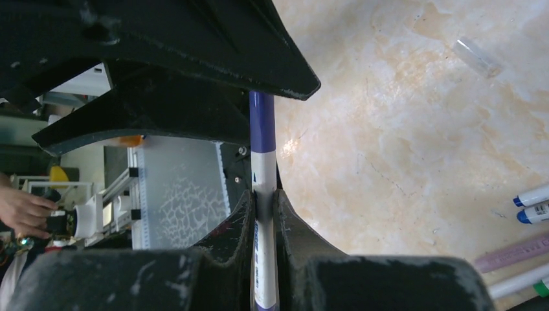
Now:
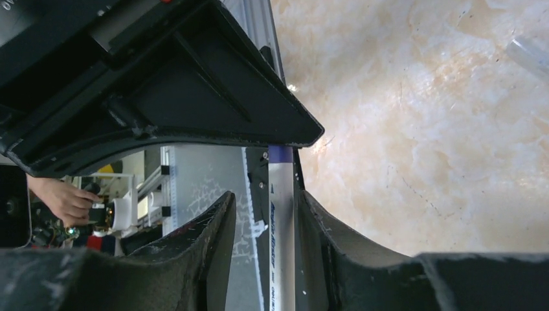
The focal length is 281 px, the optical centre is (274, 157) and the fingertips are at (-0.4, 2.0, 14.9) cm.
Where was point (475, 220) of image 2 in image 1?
[433, 196]
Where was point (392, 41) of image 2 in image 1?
[358, 41]
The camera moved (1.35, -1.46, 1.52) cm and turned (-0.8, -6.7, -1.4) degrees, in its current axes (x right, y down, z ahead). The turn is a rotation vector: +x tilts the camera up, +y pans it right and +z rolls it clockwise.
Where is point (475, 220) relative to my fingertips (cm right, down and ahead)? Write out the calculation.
Match in image 1: (433, 196)
Lens distortion: small
Without the rotation = (433, 196) rotated by (0.8, 6.7, 1.4) degrees = (478, 199)
Shift in y = 199 - 220 = -21 px
Pixels from centre = 199 - 157 = 42 px
Depth = (focal length × move down - pixels from centre × move ahead) / shift = (281 × (-1.46) - 42 × 1.52) / (-21) = (-410.26 - 63.84) / (-21) = -474.1 / (-21) = 22.6 cm
Right of the camera ≈ 16.4 cm
Down from the camera ≈ 5.1 cm
Offset = (right, down, depth) - fingertips = (16.4, 5.1, 22.6) - (-0.4, 2.0, 14.9) = (16.8, 3.1, 7.7) cm
Between the fingers? no
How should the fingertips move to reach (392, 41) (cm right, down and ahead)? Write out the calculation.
Match in image 1: (358, 41)
Lens distortion: small
Without the rotation = (358, 41) rotated by (0.8, 6.7, 1.4) degrees = (399, 34)
Shift in x = 399 - 392 = 7 px, too small to triangulate
Depth ≈ 30.1 cm
Right of the camera ≈ 12.8 cm
Down from the camera ≈ -12.5 cm
Offset = (right, down, depth) - fingertips = (12.8, -12.5, 30.1) - (-0.4, 2.0, 14.9) = (13.2, -14.5, 15.2) cm
Between the fingers? no
